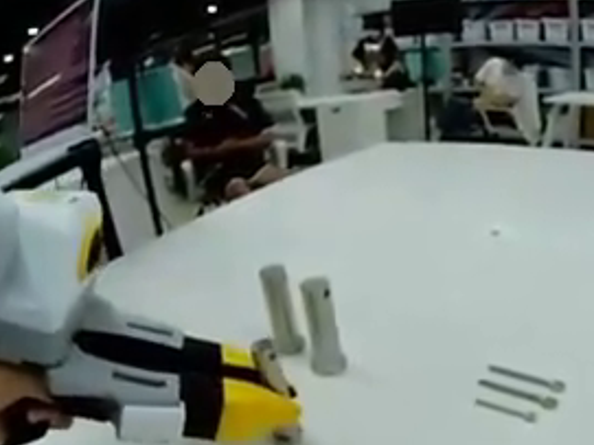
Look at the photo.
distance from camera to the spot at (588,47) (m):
4.300
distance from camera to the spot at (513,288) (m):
0.366
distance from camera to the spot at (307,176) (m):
0.926
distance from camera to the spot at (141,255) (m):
0.640
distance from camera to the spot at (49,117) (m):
0.756
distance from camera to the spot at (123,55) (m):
1.808
